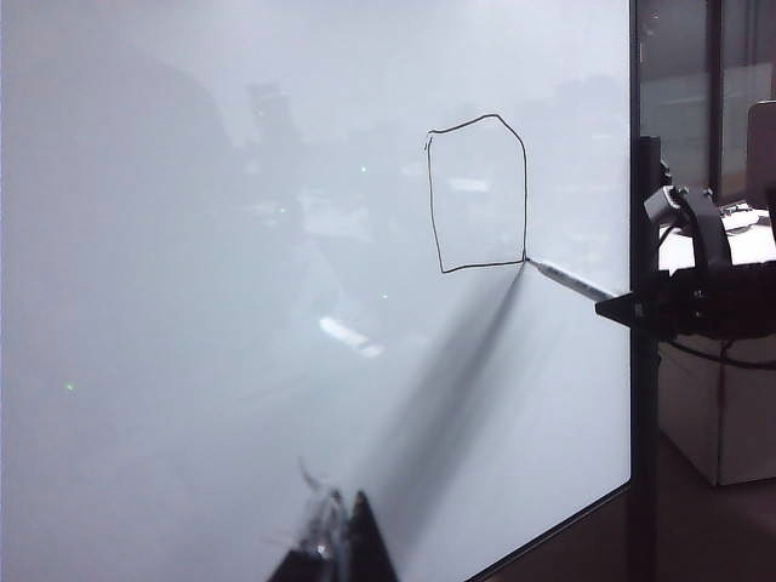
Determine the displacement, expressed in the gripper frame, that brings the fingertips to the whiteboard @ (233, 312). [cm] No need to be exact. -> 13cm left, 15cm down and 32cm forward.
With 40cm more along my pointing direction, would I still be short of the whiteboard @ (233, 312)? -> No.
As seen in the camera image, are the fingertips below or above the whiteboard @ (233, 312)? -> Below.
